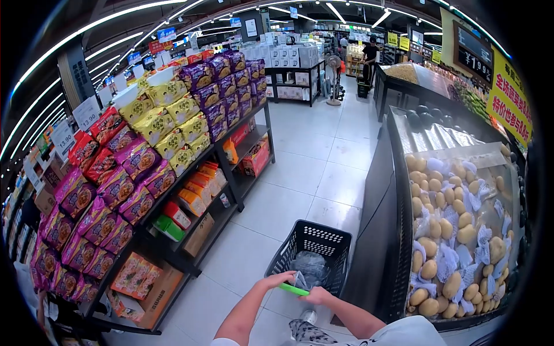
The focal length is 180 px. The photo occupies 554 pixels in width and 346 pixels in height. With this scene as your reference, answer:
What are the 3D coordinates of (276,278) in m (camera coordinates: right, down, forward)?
(0.026, 0.303, 0.501)

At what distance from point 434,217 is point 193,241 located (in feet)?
4.976

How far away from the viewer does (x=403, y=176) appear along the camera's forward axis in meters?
0.683

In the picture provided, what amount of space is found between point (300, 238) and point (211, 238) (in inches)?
30.74

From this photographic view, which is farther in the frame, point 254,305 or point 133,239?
point 133,239

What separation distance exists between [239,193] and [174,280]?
3.368 ft

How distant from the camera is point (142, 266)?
90.1 centimetres

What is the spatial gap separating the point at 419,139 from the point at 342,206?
1.067 m

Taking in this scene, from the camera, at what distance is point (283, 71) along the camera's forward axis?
2901mm

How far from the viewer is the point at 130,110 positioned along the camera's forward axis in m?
0.723

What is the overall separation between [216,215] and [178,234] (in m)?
0.538

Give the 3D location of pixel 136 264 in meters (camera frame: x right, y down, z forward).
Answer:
(-0.880, 0.550, 0.844)

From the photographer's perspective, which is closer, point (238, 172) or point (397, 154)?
point (397, 154)

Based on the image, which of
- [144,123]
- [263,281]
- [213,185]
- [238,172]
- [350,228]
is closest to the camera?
[263,281]

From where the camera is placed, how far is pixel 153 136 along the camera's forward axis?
30.79 inches

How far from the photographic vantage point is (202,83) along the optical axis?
93.6cm

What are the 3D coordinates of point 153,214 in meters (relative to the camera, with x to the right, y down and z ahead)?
(-0.678, 0.190, 0.888)

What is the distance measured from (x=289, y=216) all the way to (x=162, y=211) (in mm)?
1105

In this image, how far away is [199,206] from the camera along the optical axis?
1202mm

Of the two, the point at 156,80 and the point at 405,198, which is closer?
the point at 405,198

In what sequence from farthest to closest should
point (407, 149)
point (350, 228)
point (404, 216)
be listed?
1. point (350, 228)
2. point (407, 149)
3. point (404, 216)

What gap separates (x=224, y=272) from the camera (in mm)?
1288

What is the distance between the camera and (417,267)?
1.270ft
